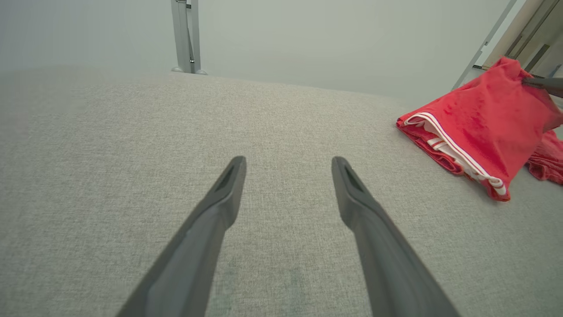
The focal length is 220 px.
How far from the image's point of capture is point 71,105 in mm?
241

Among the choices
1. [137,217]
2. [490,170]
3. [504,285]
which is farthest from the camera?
[490,170]

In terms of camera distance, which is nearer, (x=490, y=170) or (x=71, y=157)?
(x=71, y=157)

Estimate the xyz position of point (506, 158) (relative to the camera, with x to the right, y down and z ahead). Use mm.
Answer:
(279, 9, 253)

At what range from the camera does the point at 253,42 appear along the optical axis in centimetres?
61.8

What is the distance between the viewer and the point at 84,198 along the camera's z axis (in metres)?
0.162

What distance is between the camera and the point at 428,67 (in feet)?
2.367

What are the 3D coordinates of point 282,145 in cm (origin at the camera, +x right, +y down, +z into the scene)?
(0.2, -0.8, 24.5)

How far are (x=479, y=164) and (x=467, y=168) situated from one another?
14mm

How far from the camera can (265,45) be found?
62.7cm

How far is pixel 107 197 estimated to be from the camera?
0.166 m

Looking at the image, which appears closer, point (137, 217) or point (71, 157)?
point (137, 217)

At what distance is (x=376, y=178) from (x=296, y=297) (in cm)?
14.7

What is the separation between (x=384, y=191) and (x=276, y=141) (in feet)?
0.419

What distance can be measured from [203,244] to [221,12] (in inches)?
25.42

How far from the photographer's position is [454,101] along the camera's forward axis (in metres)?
0.303

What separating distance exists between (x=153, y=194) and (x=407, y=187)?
0.823ft

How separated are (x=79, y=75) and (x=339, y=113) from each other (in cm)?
39.0

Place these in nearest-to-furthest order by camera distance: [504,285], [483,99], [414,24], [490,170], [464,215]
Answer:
[504,285] < [464,215] < [490,170] < [483,99] < [414,24]

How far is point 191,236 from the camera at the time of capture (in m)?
0.065

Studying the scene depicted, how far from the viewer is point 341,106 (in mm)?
358

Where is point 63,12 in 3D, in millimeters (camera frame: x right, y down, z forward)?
(-525, -336, 478)

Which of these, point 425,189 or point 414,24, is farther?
point 414,24
